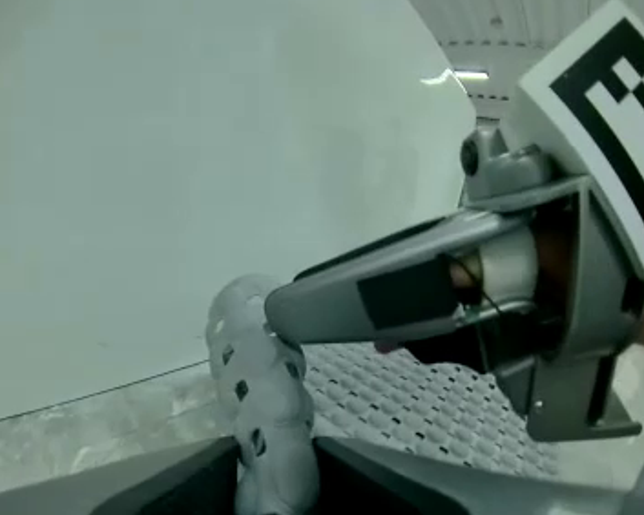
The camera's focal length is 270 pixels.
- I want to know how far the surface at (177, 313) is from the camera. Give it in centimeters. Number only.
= 24.7
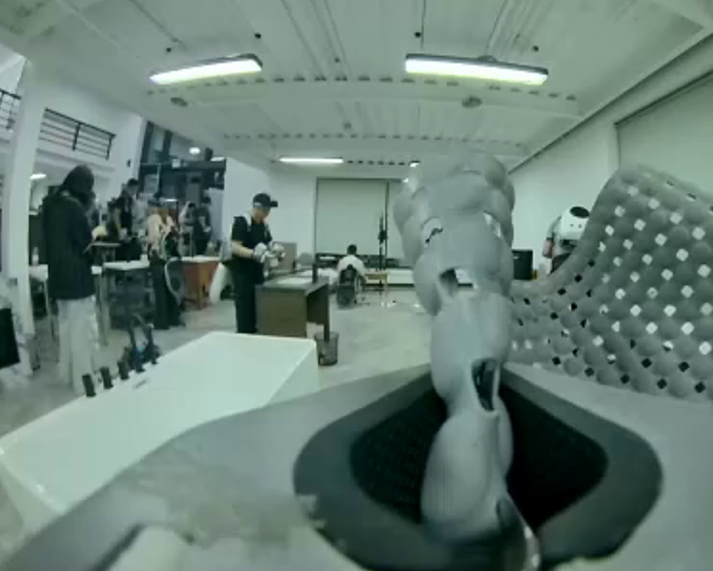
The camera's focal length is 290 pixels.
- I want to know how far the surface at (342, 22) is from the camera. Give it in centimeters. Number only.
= 165.6
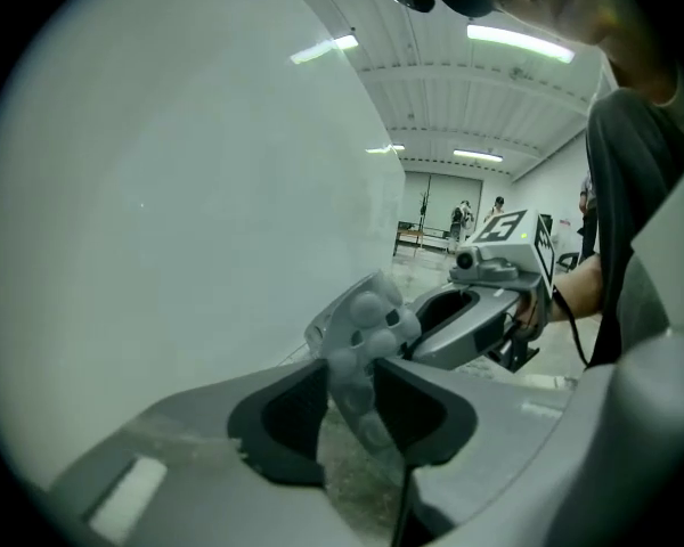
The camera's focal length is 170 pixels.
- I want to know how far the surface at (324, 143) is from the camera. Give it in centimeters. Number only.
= 25.2
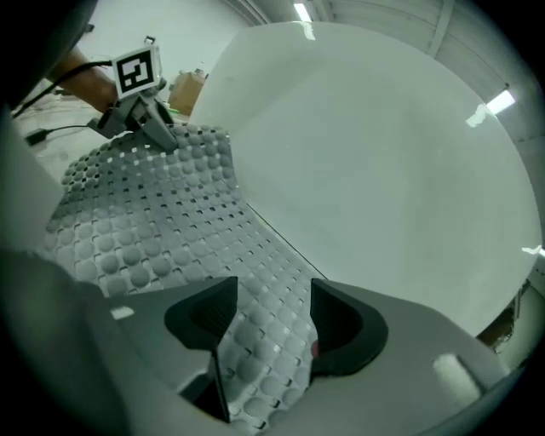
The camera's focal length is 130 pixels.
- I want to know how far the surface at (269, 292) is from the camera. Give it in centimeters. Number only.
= 17.0
